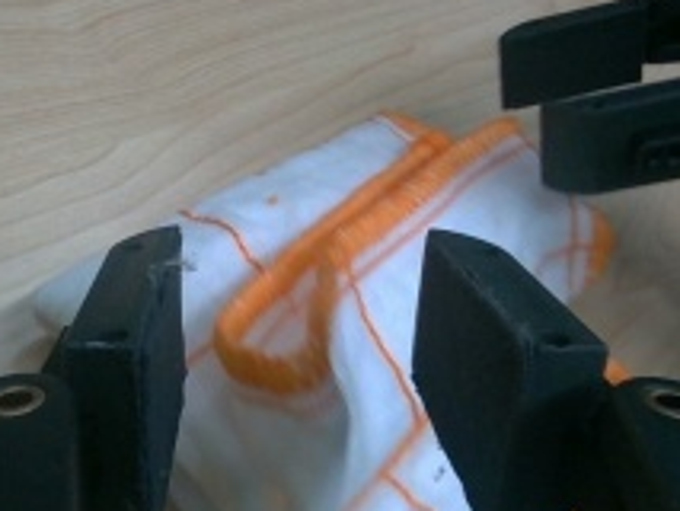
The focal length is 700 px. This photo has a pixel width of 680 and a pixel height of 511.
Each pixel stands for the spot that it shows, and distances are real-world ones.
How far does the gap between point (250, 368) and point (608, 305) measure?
0.166 m

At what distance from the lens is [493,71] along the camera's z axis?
12.88 inches

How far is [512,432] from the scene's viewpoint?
0.259 ft

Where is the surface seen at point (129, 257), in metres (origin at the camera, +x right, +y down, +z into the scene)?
(-0.029, 0.000, 0.093)

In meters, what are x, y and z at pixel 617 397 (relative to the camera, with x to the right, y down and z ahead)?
(0.028, 0.014, 0.074)

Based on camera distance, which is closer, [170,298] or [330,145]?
[170,298]

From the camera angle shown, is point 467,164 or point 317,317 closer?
point 317,317

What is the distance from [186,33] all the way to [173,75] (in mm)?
25

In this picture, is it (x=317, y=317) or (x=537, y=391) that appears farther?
(x=317, y=317)

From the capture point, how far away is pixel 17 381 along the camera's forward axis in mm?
69

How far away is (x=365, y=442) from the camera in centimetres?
14.3

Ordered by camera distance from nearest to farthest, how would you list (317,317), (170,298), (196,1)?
1. (170,298)
2. (317,317)
3. (196,1)

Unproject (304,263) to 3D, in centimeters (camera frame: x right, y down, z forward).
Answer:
(-0.9, 0.2, 16.0)

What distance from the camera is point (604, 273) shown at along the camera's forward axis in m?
0.276

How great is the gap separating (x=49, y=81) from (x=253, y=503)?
0.142m

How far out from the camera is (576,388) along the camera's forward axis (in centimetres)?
7.7

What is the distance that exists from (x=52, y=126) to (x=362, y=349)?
0.117m

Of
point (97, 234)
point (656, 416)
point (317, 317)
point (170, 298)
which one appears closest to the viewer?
point (656, 416)

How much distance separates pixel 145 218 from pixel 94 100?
4.7 cm

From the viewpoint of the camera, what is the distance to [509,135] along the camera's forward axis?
0.205 m

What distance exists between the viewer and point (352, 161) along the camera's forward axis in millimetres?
204

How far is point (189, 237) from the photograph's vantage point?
0.161 metres

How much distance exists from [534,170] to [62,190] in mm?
132
